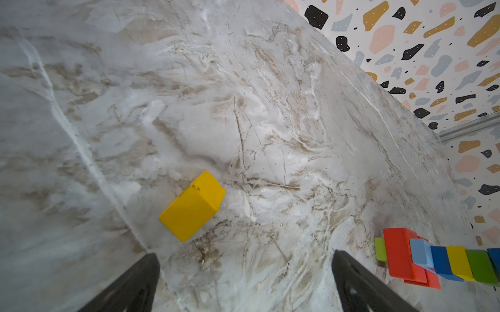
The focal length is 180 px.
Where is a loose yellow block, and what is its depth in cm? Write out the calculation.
Pixel: (193, 207)
Edge pixels: (181, 193), (208, 220)
Apparent span = √((208 - 181)² + (220 - 193)²) = 38 px
Real span ≈ 2.9 cm
Depth = focal length × real span / apparent span = 180 × 2.9 / 38 = 13.7 cm
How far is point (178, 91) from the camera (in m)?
0.189
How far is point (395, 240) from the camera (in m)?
0.249
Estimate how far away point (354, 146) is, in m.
0.330
